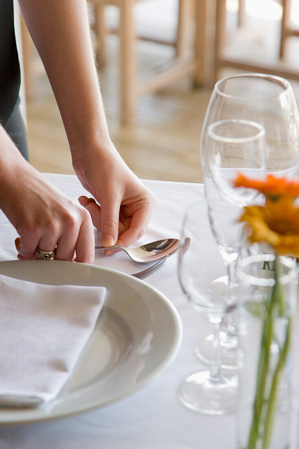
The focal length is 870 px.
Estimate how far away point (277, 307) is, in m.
0.65
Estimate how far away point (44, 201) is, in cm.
94.3
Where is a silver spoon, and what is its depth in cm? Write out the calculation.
Pixel: (148, 250)
Opposite edges: (95, 249), (179, 246)
Size in the image = √((179 − 95)² + (249 − 246)²) = 84 px
True size ≈ 9.4 cm
Depth = focal length × true size / size in the image = 870 × 9.4 / 84 = 97.4 cm
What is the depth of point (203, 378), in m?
0.79
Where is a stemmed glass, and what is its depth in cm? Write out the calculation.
Pixel: (227, 207)
Opposite edges: (224, 365), (235, 119)
Size in the image = √((235 − 224)² + (365 − 119)²) = 246 px
True size ≈ 22.5 cm
Depth = focal length × true size / size in the image = 870 × 22.5 / 246 = 79.6 cm
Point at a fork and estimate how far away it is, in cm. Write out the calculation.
Pixel: (151, 269)
Opposite edges: (134, 277), (168, 256)
Size in the image = √((168 − 134)² + (277 − 256)²) = 40 px
True size ≈ 4.3 cm
Depth = focal length × true size / size in the image = 870 × 4.3 / 40 = 93.5 cm
